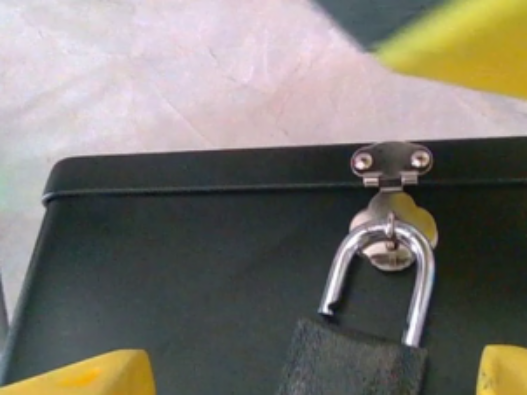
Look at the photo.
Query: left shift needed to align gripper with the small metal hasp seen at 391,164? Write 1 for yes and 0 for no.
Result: 0
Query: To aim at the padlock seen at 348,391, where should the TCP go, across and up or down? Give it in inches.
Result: Go 0.3 inches right and 1.0 inches down.
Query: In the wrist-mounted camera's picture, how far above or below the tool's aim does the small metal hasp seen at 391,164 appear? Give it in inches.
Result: The small metal hasp seen at 391,164 is 0.3 inches up.
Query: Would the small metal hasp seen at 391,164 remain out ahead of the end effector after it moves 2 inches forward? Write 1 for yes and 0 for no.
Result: 1
